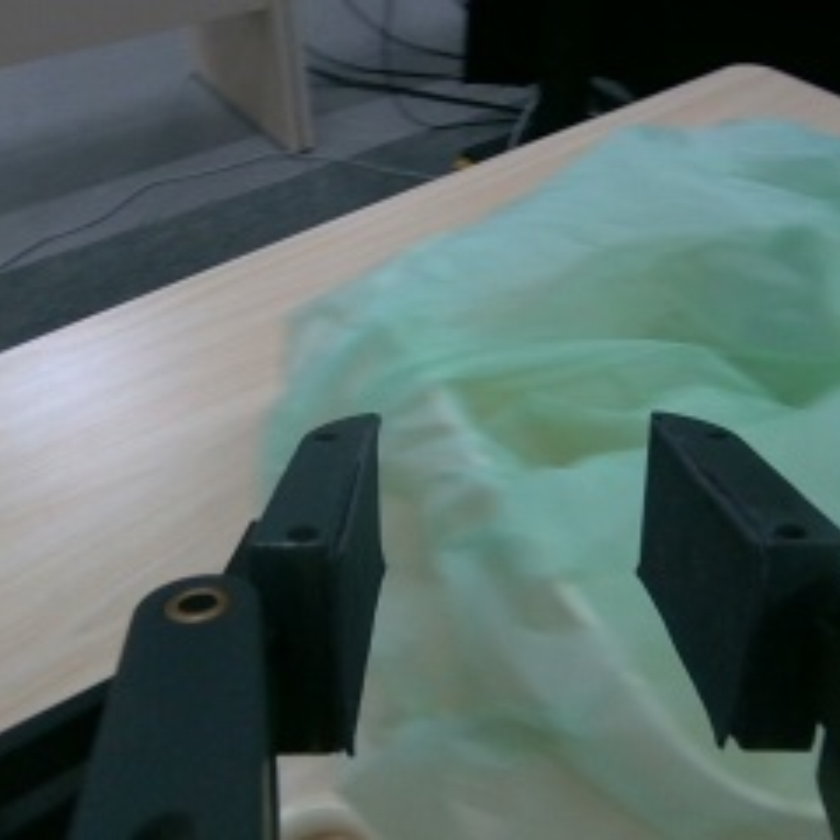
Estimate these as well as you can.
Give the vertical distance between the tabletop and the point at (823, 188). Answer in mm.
157
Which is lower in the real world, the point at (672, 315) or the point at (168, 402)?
point at (168, 402)
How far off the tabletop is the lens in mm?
262
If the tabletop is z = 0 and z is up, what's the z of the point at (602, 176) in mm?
160
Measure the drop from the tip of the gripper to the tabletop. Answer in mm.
174
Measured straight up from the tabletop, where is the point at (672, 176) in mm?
160
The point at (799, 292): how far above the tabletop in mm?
144
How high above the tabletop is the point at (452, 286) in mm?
149
